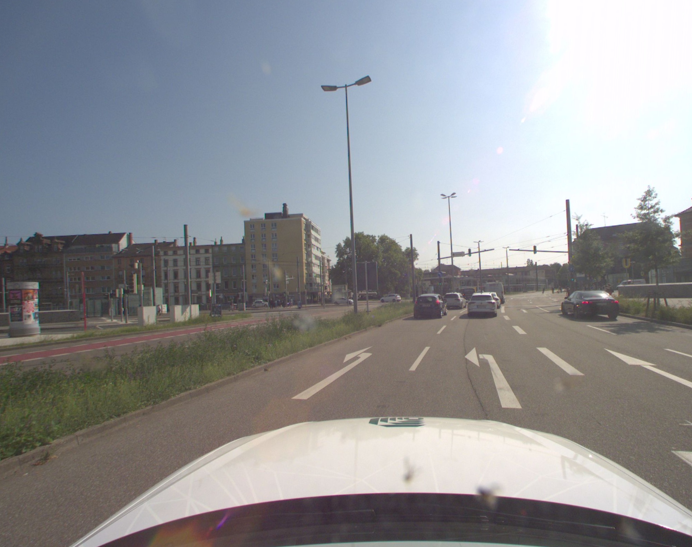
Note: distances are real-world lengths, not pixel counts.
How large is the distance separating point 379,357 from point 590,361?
4.62 metres

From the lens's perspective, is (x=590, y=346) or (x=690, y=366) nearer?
(x=690, y=366)

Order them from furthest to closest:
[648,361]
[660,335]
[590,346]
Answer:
1. [660,335]
2. [590,346]
3. [648,361]

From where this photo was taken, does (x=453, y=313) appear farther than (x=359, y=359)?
Yes

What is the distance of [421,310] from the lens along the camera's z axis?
18757mm

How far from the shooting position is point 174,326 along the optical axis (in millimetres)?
20350

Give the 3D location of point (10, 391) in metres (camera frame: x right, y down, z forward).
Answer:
(-4.07, 1.45, 4.67)

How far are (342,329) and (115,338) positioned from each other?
11.6 m

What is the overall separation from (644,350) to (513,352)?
126 inches

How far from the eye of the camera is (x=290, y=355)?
323 inches

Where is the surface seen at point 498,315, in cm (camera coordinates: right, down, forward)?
(950, 253, 1943)

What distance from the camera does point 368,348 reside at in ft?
30.4

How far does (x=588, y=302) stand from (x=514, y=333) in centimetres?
691

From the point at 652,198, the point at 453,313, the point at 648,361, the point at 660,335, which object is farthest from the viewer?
the point at 453,313

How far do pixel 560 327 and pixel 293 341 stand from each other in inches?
417

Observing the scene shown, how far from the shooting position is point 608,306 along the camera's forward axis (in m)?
14.4

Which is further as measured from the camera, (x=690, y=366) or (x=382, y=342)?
(x=382, y=342)

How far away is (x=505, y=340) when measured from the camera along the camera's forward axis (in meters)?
9.61

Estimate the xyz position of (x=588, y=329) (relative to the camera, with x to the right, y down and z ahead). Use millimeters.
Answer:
(9285, 2078, 11482)

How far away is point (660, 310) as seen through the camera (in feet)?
42.4

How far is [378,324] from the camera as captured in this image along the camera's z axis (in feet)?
49.8

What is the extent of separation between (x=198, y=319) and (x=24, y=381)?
18.4m

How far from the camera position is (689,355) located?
251 inches
